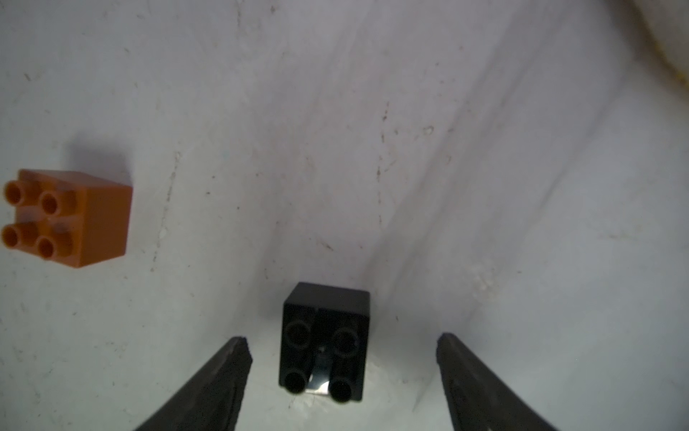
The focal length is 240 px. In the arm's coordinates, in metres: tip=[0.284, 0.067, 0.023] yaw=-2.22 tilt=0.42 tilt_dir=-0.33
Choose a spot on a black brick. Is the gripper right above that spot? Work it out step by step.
Black brick: pixel (324, 343)
Where the gripper would land: (341, 348)
Gap right in the picture: about -0.005 m
Gap up in the picture: about 0.008 m
Picture right, in the arm's axes = (cos(yaw), sin(yaw)) = (cos(-2.22), sin(-2.22)) = (-0.605, -0.797)
Picture up, in the arm's axes = (-sin(yaw), cos(yaw)) = (0.797, -0.605)
Move = gap right * picture right + gap up * picture up = -0.005 * (-0.605, -0.797) + 0.008 * (0.797, -0.605) = (0.009, -0.001) m
Target = tip + move = (0.284, 0.067) + (0.009, -0.001) = (0.293, 0.066) m
Distance to move = sqrt(0.009^2 + (-0.001)^2) = 0.009 m
Lined up (within 0.02 m)? 0.009 < 0.02, so yes
